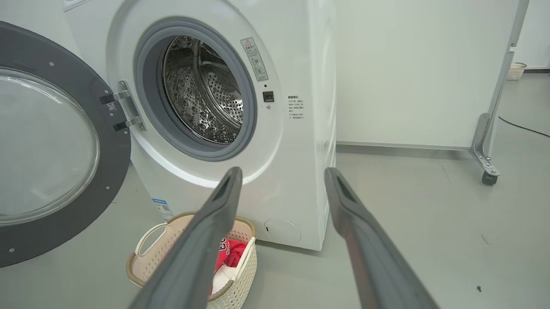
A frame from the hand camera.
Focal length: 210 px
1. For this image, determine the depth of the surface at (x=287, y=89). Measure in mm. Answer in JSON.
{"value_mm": 388}
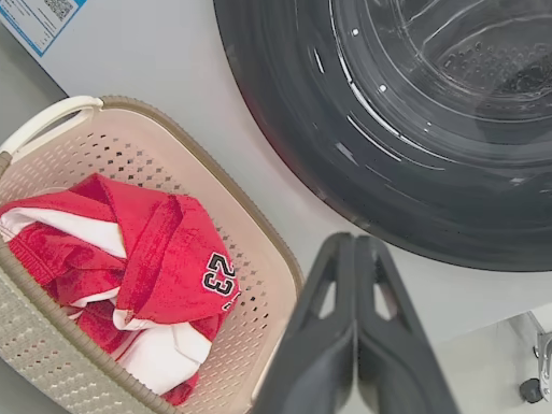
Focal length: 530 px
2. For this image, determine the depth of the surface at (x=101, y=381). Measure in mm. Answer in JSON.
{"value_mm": 401}
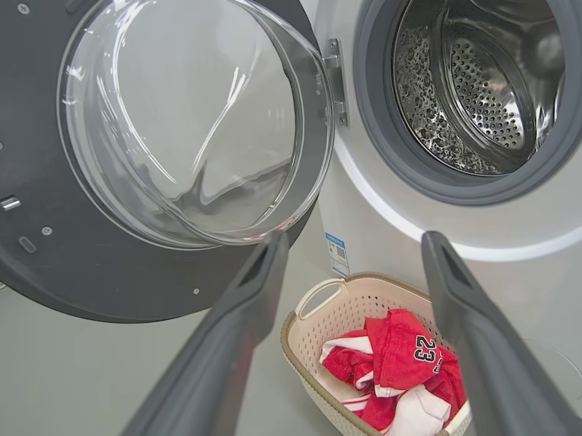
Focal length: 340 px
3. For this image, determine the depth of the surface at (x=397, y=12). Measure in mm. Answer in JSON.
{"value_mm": 495}
